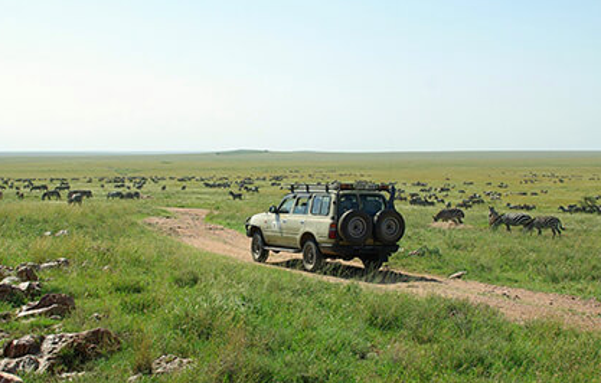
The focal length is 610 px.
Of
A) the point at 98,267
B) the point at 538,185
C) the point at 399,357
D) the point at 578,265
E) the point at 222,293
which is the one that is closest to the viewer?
the point at 399,357

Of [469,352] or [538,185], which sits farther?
[538,185]

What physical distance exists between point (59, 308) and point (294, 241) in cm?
844

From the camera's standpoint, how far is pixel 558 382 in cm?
689

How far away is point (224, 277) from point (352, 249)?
4.20m

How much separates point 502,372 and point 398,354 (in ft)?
3.95

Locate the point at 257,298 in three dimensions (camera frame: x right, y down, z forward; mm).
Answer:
(-706, 1751, 9940)

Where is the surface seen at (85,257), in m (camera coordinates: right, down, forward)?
(-4.80, 1.47, 13.56)

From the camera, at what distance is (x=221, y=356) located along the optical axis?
672 cm

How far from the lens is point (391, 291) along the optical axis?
11.8 meters

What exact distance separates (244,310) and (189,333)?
3.79 ft

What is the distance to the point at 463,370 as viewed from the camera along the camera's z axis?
7360 mm

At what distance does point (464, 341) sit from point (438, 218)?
23.2 m

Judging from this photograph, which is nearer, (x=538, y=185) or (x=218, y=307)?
(x=218, y=307)

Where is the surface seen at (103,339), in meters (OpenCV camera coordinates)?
(-2.36, 1.77, 7.22)

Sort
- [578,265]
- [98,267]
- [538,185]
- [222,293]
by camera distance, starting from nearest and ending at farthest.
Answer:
[222,293], [98,267], [578,265], [538,185]

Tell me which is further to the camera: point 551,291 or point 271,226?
point 271,226

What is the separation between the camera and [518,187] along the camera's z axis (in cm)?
6859

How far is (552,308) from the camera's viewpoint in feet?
38.7

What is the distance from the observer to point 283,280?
40.3ft

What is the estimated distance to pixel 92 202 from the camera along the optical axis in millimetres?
39304

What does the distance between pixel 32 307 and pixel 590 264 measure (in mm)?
13730

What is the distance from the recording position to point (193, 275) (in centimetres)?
1185
